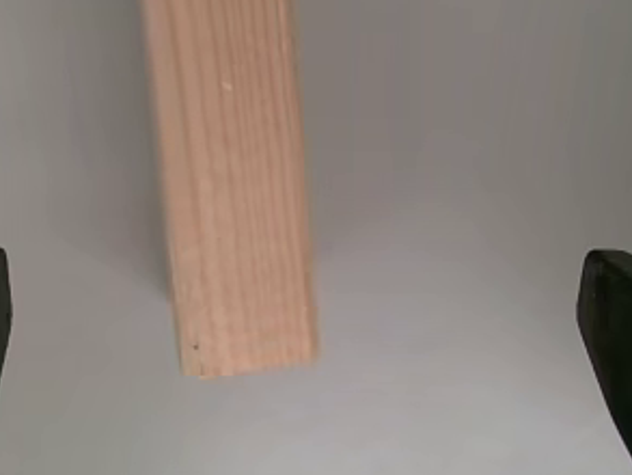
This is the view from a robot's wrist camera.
the surface at <630, 65> range from camera - 285 millimeters
the surface at <100, 63> behind the surface at <218, 78> (depth) - 55 millimeters
the surface at <167, 363> depth from viewpoint - 280 millimeters
est. distance the surface at <134, 61> to the surface at <9, 400> - 117 millimeters
dist the surface at <167, 363> to the surface at <100, 63> - 100 millimeters
3D dist the surface at <630, 65> to the surface at <218, 78> - 154 millimeters
the surface at <134, 61> z distance from camera - 254 millimeters
